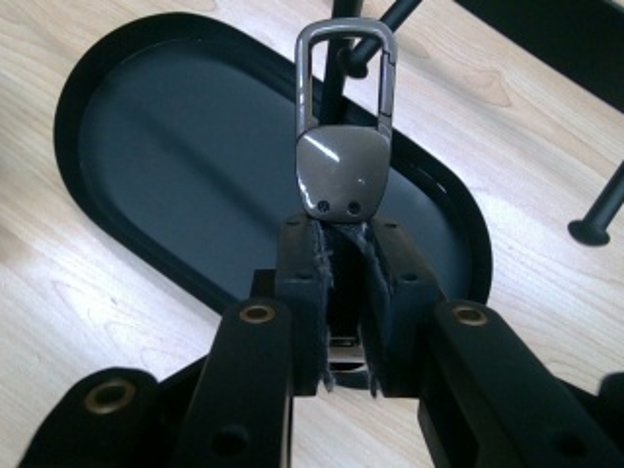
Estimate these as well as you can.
measured depth of the metal carabiner keychain at 344,147: 9.8cm
the point at 539,221 depth from viewpoint: 29.4cm
camera depth of the point at 461,330: 7.0cm
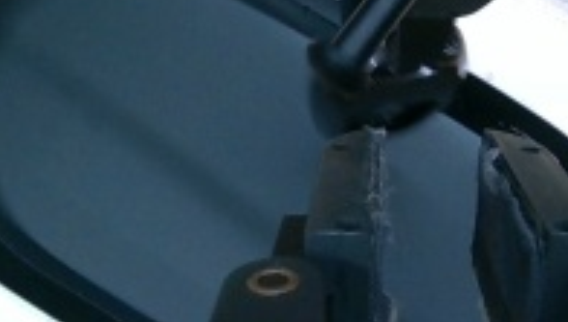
measured depth of the point at 299,10: 26.7cm
the point at 91,1 depth from viewpoint: 28.1cm
camera depth of the point at 546,102: 25.6cm
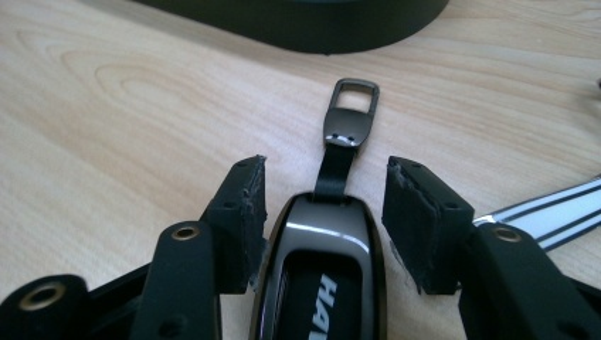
measured depth of the dark glossy key fob at 322,261: 8.6cm
the point at 410,323 depth from viewpoint: 10.3cm
camera depth of the point at 37,87: 17.1cm
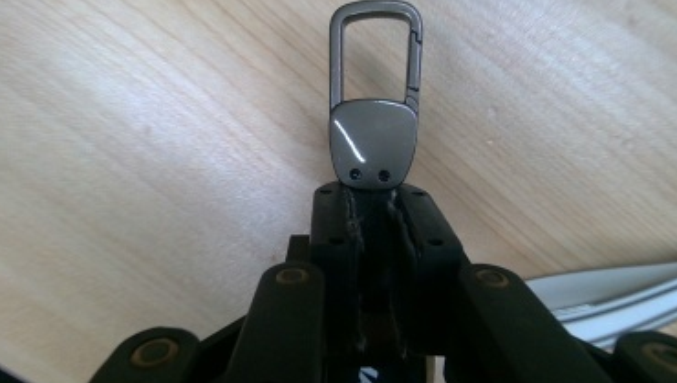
measured depth of the point at 143,178: 12.3cm
the point at 628,299 depth from viewpoint: 10.1cm
camera depth of the point at 125,277: 13.1cm
